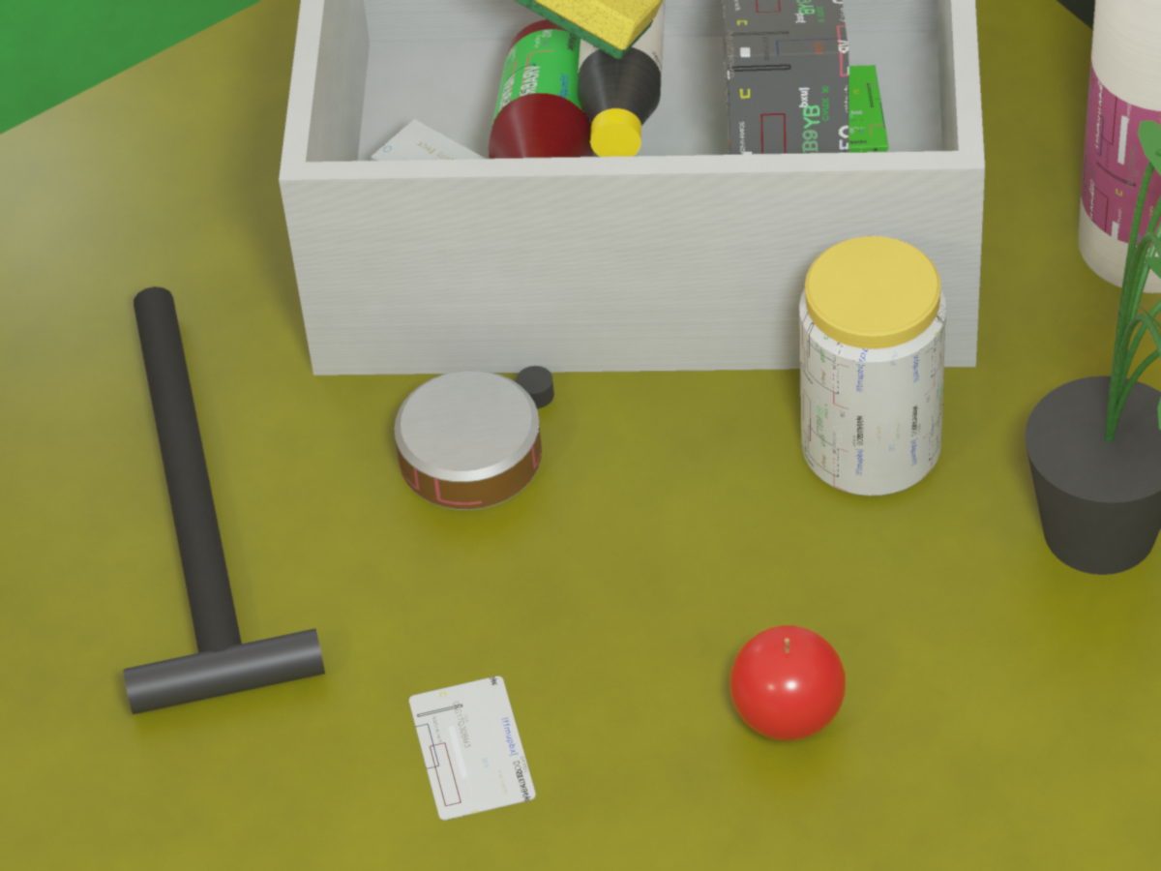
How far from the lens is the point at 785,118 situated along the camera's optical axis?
6.730 ft

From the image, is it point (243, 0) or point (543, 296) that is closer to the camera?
point (543, 296)

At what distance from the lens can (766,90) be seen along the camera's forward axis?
204.2cm

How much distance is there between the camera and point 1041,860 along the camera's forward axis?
1864 millimetres

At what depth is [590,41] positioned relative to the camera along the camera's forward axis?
2077 millimetres

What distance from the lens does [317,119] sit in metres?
2.046

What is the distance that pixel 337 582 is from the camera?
2012mm

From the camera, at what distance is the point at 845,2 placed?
2253 millimetres

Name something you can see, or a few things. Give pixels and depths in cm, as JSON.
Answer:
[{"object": "bottle", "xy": [621, 90], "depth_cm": 208.5}, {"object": "hammer", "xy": [200, 546], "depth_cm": 200.2}]

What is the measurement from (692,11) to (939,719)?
563 mm

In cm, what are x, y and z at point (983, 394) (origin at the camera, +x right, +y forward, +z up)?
(24.0, 207.5, 2.4)

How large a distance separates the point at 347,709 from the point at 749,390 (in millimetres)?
323

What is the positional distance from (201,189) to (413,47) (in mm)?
178

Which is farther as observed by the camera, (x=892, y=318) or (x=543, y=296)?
(x=543, y=296)

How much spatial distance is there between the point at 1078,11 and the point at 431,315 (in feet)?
2.243

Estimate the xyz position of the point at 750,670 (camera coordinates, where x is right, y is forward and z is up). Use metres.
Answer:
(0.092, 1.891, -0.127)

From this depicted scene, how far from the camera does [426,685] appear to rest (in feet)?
6.434

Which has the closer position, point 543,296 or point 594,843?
point 594,843
